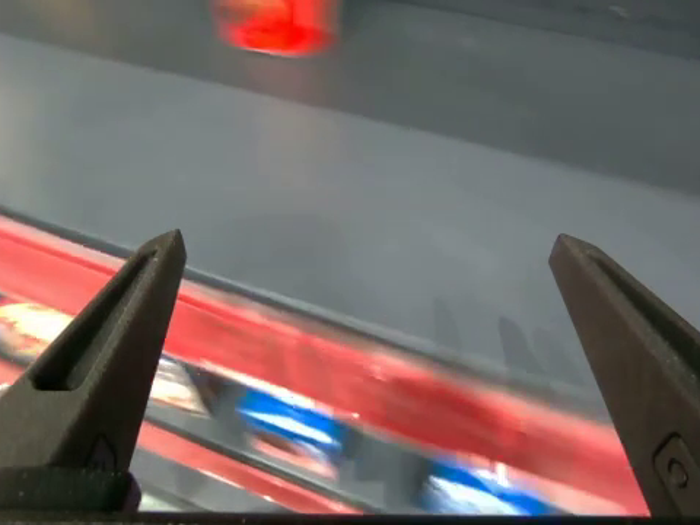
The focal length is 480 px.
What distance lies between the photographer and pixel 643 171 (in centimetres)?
26.1

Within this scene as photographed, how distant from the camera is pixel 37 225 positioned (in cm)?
21.3

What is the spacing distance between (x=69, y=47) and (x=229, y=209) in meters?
0.179

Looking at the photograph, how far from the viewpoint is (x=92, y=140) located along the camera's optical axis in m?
0.245

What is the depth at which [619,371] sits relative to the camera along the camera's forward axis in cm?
9.6

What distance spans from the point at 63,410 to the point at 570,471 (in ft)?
0.599

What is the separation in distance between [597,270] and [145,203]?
0.193 m

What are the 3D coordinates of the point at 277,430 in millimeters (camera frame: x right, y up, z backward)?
(-65, -151, -425)

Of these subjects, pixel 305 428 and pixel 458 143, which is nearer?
pixel 458 143

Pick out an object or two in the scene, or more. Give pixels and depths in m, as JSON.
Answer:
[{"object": "red rail", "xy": [312, 327], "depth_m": 0.191}]

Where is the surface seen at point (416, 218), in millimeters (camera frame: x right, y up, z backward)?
(31, 21, -222)

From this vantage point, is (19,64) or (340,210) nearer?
(340,210)

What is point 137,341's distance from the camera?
90 millimetres

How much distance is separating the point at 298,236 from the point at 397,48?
0.162 m

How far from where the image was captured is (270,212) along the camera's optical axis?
0.726 ft

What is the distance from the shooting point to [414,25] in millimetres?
323

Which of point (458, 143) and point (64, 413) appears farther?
point (458, 143)

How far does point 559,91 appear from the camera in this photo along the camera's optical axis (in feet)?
0.950
